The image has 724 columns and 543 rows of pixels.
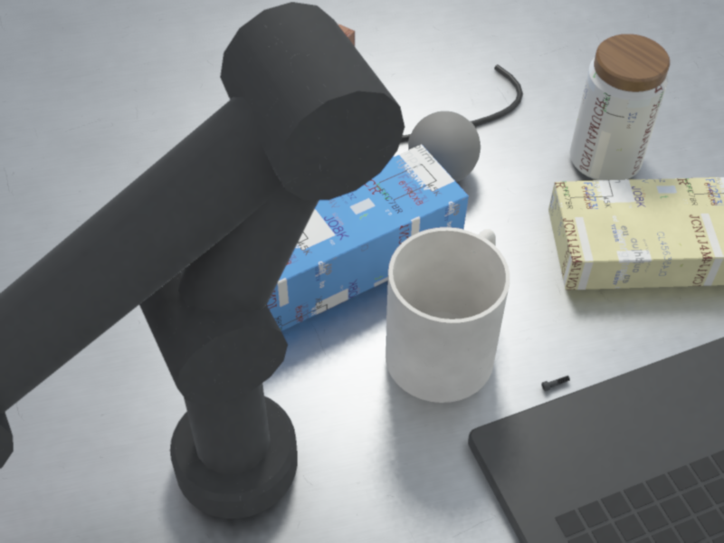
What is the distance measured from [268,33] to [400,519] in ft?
1.267

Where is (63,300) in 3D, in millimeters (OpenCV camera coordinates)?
(-159, 15, 543)

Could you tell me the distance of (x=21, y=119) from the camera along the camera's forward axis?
3.283ft

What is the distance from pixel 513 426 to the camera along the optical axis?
0.777 m

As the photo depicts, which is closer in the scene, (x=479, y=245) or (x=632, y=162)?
(x=479, y=245)

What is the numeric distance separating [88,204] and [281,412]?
0.307 meters

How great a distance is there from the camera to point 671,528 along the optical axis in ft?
2.380

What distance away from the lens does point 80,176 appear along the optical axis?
0.953 metres

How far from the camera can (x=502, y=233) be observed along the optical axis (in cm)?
91.3

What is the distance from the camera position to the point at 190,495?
731mm

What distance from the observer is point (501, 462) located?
2.487 ft

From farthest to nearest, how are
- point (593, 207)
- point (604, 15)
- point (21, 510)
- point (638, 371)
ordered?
1. point (604, 15)
2. point (593, 207)
3. point (638, 371)
4. point (21, 510)

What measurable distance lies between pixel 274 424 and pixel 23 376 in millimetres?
229

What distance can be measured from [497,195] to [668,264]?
0.565 ft

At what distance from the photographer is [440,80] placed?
104.1cm

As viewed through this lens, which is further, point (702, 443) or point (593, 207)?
point (593, 207)

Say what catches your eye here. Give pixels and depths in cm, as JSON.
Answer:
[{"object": "bolt", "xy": [554, 383], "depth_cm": 80.9}, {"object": "ball", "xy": [448, 142], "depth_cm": 90.0}]

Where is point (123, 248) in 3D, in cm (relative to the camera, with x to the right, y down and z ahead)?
(-12.4, -1.2, 53.2)
